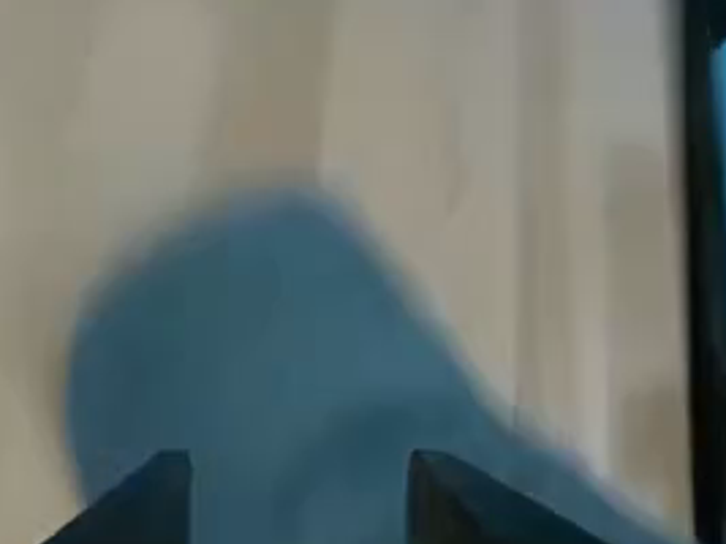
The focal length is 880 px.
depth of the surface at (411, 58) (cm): 39.4
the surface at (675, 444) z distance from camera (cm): 40.2
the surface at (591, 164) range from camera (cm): 43.3
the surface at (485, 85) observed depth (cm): 41.3
